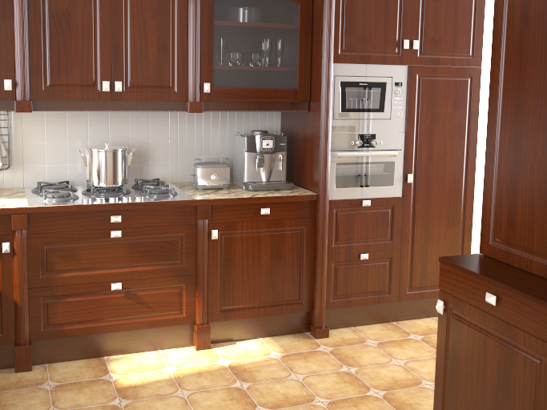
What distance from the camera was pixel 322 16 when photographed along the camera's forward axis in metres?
3.73

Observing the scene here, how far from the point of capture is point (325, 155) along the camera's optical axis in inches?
151

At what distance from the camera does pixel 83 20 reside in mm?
3448

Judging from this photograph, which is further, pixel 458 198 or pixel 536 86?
pixel 458 198

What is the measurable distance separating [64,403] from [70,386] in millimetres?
180

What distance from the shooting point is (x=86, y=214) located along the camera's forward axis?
11.5 ft

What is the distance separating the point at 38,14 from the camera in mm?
3373

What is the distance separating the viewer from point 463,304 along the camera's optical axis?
2.52 meters

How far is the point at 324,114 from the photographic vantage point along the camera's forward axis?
3.79 metres

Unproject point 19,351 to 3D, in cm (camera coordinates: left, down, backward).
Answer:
(122, 71, -346)

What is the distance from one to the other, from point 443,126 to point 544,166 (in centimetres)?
185

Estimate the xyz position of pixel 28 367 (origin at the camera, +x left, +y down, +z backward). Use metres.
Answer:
(1.19, 0.79, -3.49)

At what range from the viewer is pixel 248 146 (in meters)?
3.97

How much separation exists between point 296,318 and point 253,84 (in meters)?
1.34

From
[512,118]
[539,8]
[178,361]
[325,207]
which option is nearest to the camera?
[539,8]

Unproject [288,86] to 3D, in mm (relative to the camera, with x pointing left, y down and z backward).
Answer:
(-84, -659, -3893)

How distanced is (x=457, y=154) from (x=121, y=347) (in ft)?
7.27

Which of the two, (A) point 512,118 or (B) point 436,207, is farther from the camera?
(B) point 436,207

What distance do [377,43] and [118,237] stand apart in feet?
5.77

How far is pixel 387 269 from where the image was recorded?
419 centimetres

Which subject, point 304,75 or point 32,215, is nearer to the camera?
point 32,215

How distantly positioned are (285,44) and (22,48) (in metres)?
1.36

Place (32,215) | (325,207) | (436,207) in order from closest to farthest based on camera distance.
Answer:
1. (32,215)
2. (325,207)
3. (436,207)
